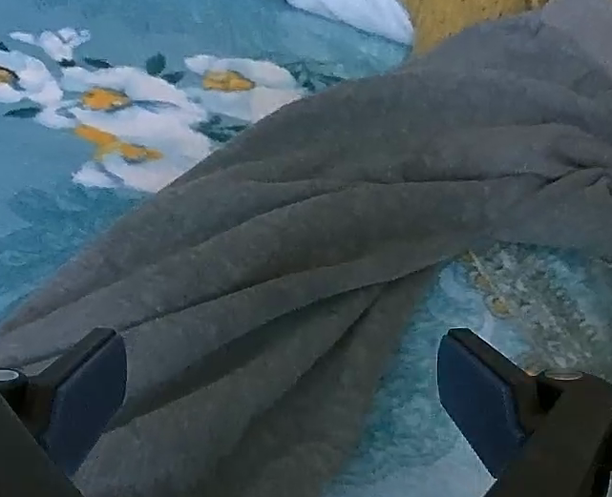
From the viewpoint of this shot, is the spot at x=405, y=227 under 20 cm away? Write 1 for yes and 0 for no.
0
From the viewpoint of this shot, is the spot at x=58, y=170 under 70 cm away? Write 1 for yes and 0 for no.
1
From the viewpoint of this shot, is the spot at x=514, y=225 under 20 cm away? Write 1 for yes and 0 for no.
0
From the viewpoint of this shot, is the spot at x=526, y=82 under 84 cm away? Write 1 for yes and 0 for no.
1
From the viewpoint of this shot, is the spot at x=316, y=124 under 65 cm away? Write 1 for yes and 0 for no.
1
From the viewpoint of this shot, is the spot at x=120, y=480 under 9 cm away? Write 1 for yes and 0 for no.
0
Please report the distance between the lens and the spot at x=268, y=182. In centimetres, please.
~29.8 cm
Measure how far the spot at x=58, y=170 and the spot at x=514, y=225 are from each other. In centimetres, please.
~21.9 cm
